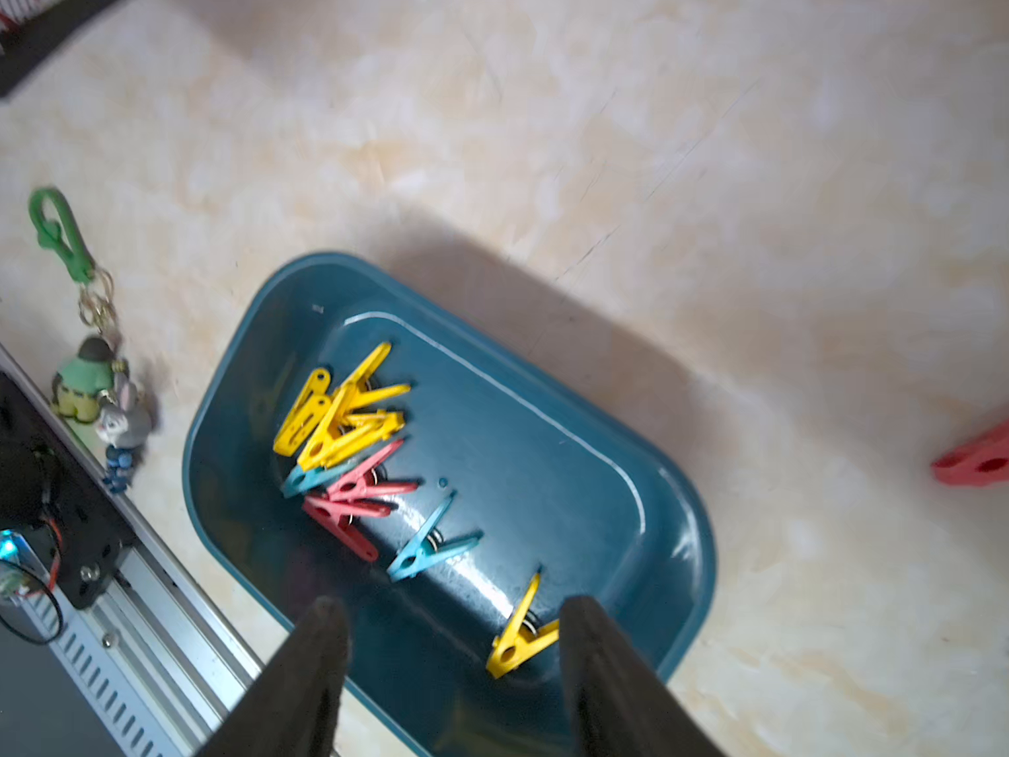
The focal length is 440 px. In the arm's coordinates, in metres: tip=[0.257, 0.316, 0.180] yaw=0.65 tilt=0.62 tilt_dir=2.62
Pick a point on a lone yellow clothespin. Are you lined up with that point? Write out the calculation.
Lone yellow clothespin: pixel (519, 637)
Spot straight below the gripper: (525, 510)
Gap right in the image ≈ -0.003 m
Gap up in the image ≈ -0.062 m
Image right, in the arm's axes = (cos(yaw), sin(yaw)) = (cos(0.65), sin(0.65)) = (0.796, 0.605)
Image up, in the arm's axes = (-sin(yaw), cos(yaw)) = (-0.605, 0.796)
Move = gap right × image right + gap up × image up = -0.003 × (0.796, 0.605) + (-0.062) × (-0.605, 0.796) = (0.035, -0.051) m
Target = tip + move = (0.257, 0.316) + (0.035, -0.051) = (0.292, 0.265) m
Length of the move = √(0.035² + (-0.051)²) = 0.062 m
Lined up (within 0.02 m)? 0.062 ≥ 0.02, so no
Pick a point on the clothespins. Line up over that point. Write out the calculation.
Clothespins: pixel (354, 438)
Spot straight below the gripper: (525, 510)
Gap right in the image ≈ -0.099 m
Gap up in the image ≈ 0.037 m
Image right, in the arm's axes = (cos(yaw), sin(yaw)) = (cos(0.65), sin(0.65)) = (0.796, 0.605)
Image up, in the arm's axes = (-sin(yaw), cos(yaw)) = (-0.605, 0.796)
Move = gap right × image right + gap up × image up = -0.099 × (0.796, 0.605) + 0.037 × (-0.605, 0.796) = (-0.101, -0.030) m
Target = tip + move = (0.257, 0.316) + (-0.101, -0.030) = (0.156, 0.286) m
Length of the move = √((-0.101)² + (-0.030)²) = 0.105 m
Lined up to begin with (within 0.02 m)? 0.105 ≥ 0.02, so no
